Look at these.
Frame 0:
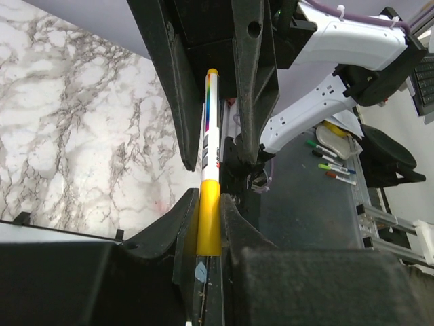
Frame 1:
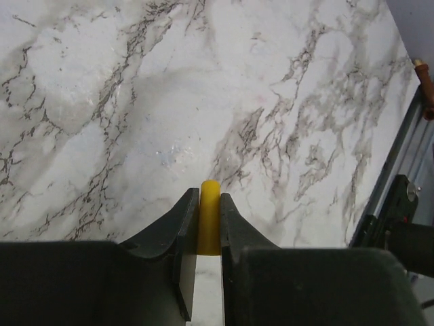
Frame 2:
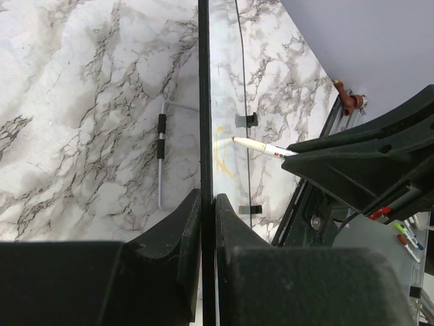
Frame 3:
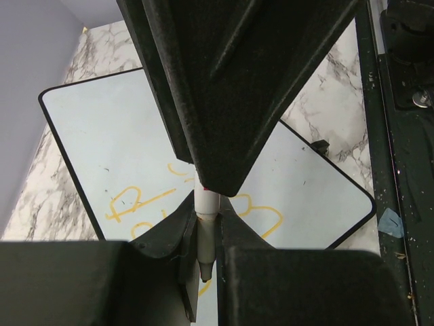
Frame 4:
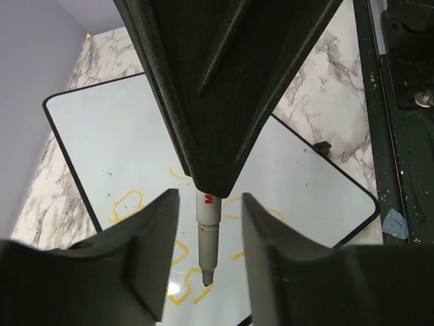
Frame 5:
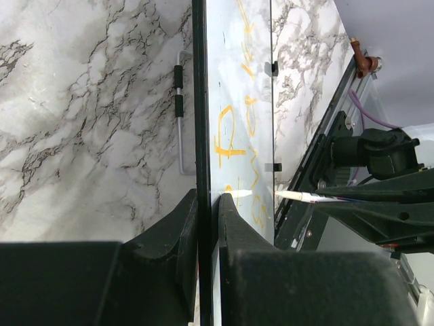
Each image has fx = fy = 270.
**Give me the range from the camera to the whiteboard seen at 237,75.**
18.5cm

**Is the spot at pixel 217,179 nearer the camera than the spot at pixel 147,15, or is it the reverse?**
The spot at pixel 217,179

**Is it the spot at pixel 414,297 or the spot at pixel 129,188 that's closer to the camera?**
The spot at pixel 129,188

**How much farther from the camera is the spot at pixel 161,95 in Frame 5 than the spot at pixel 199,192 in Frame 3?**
20.8cm

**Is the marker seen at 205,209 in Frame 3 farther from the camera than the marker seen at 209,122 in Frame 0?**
No

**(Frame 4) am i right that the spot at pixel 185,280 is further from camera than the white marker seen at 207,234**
Yes

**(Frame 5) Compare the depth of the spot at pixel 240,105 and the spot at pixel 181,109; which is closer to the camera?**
The spot at pixel 240,105

